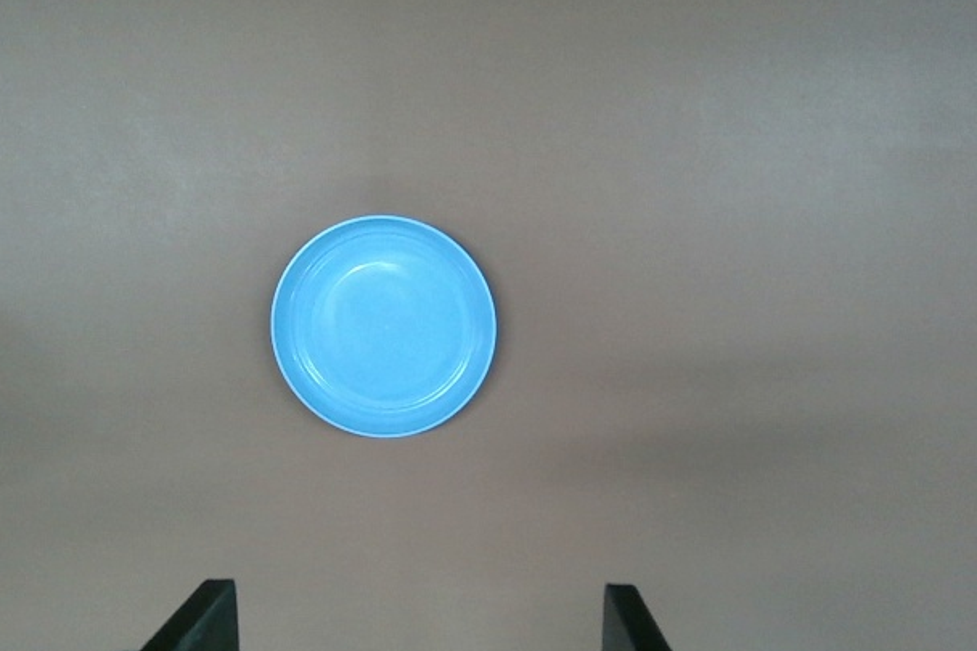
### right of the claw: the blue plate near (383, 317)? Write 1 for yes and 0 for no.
0

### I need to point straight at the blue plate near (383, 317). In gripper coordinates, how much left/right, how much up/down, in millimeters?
left 61mm, up 59mm

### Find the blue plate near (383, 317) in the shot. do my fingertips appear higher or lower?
lower

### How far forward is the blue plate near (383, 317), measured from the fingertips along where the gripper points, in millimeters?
around 412mm

